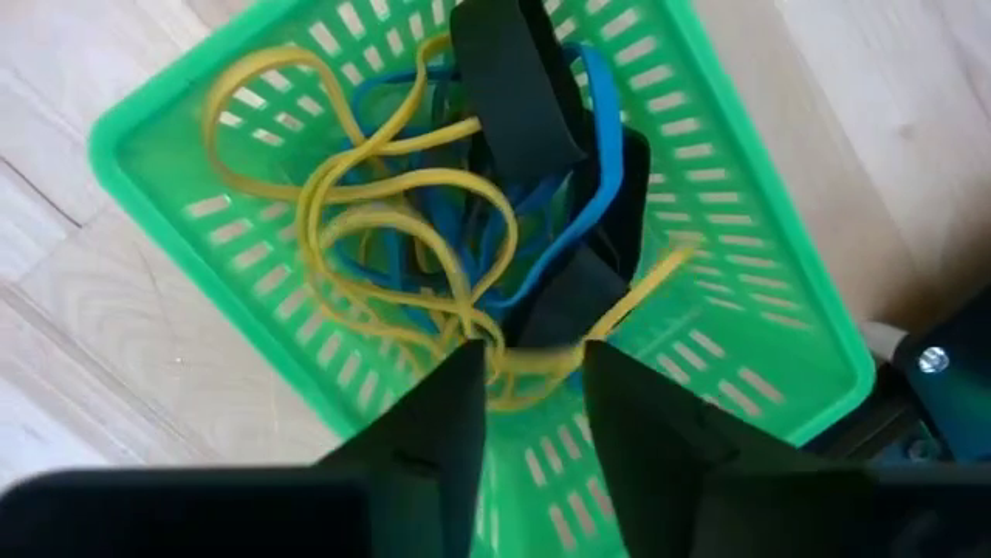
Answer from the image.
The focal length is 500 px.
The green basket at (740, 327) is positioned to the gripper's right.
Measured along the approach axis, the fingertips are short of the green basket by 4.6cm.
